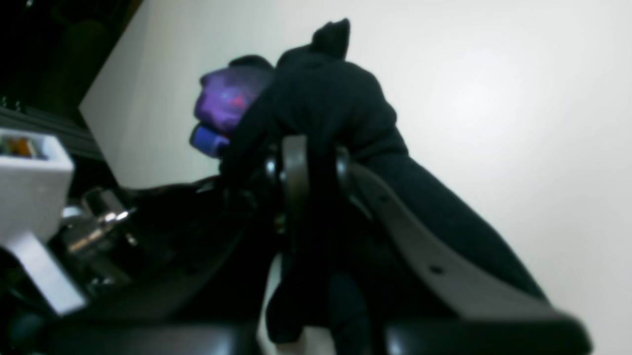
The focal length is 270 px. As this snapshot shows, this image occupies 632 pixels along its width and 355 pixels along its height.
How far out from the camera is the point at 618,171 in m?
0.127

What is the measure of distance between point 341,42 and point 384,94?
0.057 meters

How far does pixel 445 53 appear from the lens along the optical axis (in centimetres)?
17.4

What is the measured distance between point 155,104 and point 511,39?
1.119ft

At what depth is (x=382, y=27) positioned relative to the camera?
0.649ft

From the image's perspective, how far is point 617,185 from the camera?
12.6 cm

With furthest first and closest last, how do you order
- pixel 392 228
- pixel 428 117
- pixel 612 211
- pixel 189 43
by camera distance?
pixel 189 43
pixel 428 117
pixel 612 211
pixel 392 228

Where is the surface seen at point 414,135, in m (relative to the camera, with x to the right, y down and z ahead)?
(0.063, -0.027, 0.173)

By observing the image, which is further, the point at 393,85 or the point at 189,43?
the point at 189,43

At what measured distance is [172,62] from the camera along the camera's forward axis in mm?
314

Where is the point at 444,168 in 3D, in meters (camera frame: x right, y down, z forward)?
(0.076, -0.006, 0.162)

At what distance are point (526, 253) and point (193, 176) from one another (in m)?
0.261

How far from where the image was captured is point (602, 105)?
0.134m

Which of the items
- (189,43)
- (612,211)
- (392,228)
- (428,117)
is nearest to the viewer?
(392,228)

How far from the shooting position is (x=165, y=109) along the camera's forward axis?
30.4cm

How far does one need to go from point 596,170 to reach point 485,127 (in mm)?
53

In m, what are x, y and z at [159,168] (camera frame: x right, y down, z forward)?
(-0.168, -0.010, 0.289)

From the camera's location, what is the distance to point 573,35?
14.5 cm

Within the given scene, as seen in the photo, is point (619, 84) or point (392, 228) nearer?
point (392, 228)

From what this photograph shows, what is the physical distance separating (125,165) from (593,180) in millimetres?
407

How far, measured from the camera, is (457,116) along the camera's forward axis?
164mm

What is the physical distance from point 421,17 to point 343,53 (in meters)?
0.058
